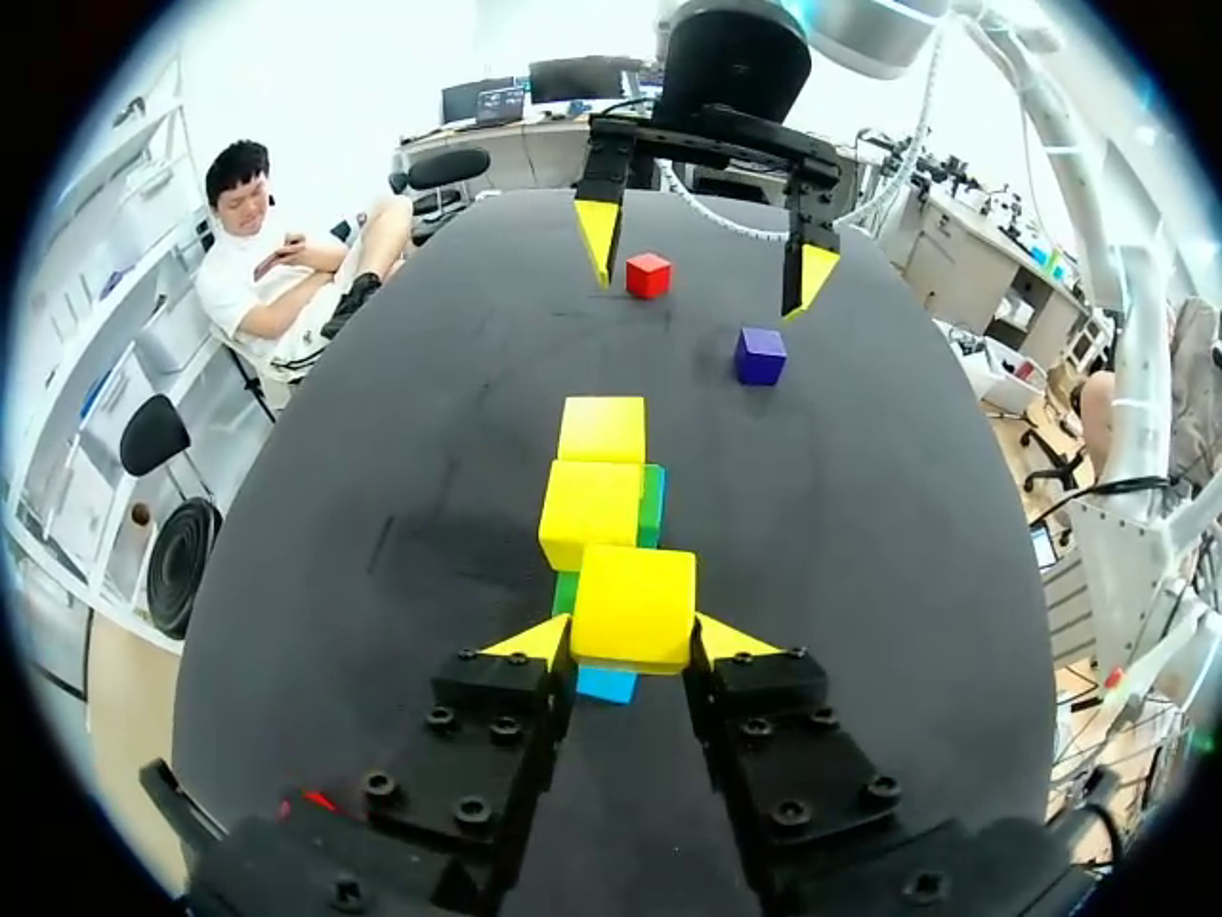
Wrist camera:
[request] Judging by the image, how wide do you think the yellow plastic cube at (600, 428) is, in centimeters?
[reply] ~3.0 cm
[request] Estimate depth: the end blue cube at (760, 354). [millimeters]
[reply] ~265 mm
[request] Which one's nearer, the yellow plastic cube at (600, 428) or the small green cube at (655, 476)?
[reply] the yellow plastic cube
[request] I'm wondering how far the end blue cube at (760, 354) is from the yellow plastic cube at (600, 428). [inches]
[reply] ~6.7 in
